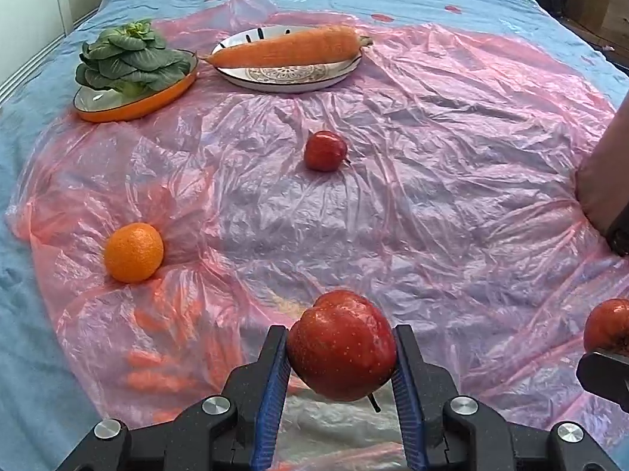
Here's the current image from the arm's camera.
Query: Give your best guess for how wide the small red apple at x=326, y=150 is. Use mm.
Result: ~36 millimetres
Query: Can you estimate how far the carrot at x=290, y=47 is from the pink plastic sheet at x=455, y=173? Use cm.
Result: ~24.4 centimetres
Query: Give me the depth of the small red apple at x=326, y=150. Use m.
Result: ~0.290 metres
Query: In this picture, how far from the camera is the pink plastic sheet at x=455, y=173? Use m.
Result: ~0.306 metres
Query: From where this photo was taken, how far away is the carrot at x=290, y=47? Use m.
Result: ~0.386 metres
